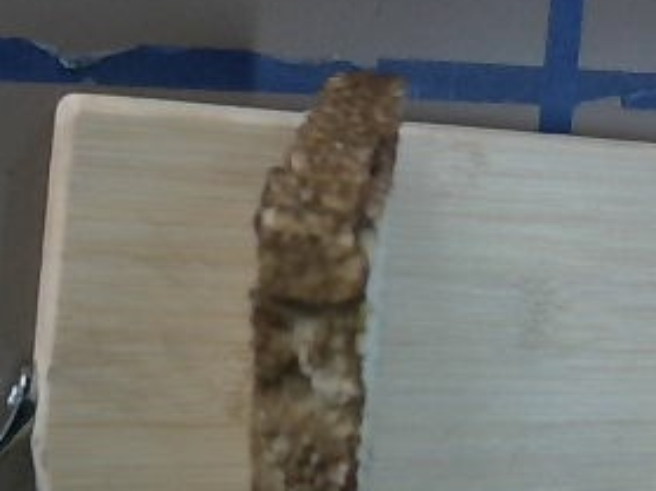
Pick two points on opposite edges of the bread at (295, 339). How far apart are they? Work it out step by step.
Physical size ~ 1.8 cm
Endpoints: (253, 334), (363, 347)
Size in the image = sqrt((363 - 253)**2 + (347 - 334)**2) = 111 px
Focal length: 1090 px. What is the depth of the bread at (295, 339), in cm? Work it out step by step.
Distance = focal length * physical size / size in the image = 1090 * 1.8 / 111 = 17.7 cm
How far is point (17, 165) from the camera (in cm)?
24.7
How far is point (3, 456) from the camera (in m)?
0.26
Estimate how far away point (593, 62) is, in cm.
28.4
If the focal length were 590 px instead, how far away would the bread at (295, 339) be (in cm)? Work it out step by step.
Distance = focal length * physical size / size in the image = 590 * 1.8 / 111 = 9.6 cm
